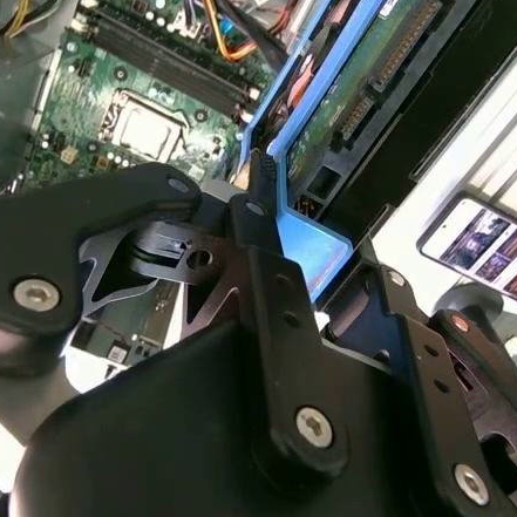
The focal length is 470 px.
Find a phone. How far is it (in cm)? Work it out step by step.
Location: (473, 238)
Edge pixels: (479, 281), (513, 221)
Apparent size = sqrt((513 - 479)^2 + (281 - 221)^2) = 69 px
Real size ≈ 7.6 cm
Depth = focal length * real size / apparent size = 470 * 7.6 / 69 = 51.8 cm
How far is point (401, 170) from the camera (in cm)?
13.2
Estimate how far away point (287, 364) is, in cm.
7.1
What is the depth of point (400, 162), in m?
0.131
